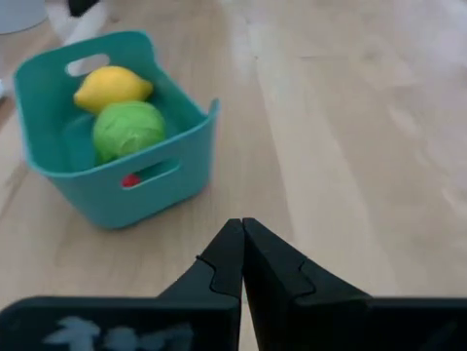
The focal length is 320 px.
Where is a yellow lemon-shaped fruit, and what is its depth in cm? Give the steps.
Position in the image: (112, 86)
Endpoints: (74, 98), (140, 78)
Apparent span = √((140 - 74)² + (98 - 78)²) = 69 px
True span ≈ 5.4 cm
Depth = focal length × true span / apparent span = 320 × 5.4 / 69 = 25.0 cm
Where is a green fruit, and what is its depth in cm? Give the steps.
Position in the image: (128, 127)
Endpoints: (94, 138), (161, 115)
Apparent span = √((161 - 94)² + (138 - 115)²) = 71 px
True span ≈ 4.8 cm
Depth = focal length × true span / apparent span = 320 × 4.8 / 71 = 21.6 cm
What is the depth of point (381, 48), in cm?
32.7
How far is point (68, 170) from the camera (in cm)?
22.8
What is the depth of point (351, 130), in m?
0.25
